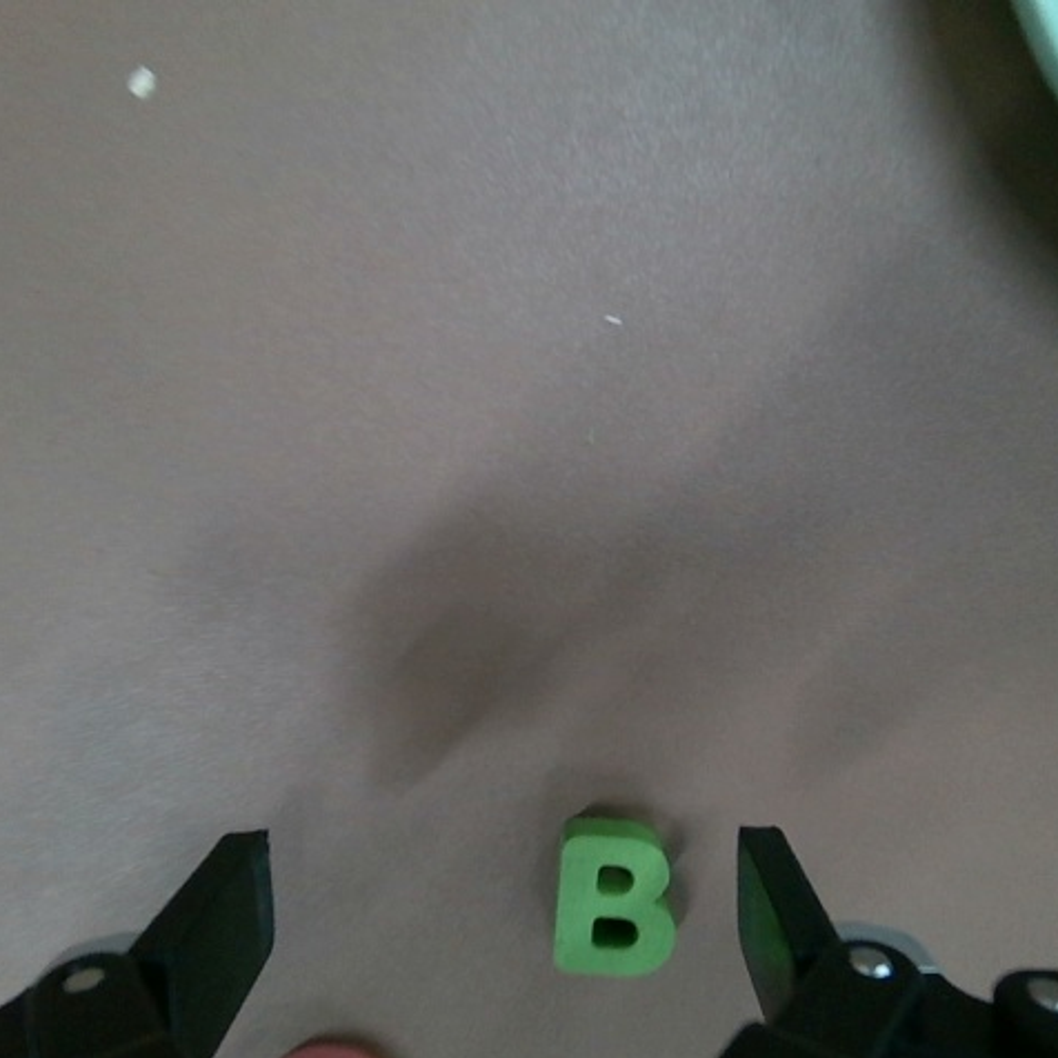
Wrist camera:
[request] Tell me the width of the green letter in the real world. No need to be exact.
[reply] From the image, the width of the green letter is estimated at 22 mm.
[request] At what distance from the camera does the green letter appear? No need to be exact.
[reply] The green letter lies at roughly 181 mm from the camera.
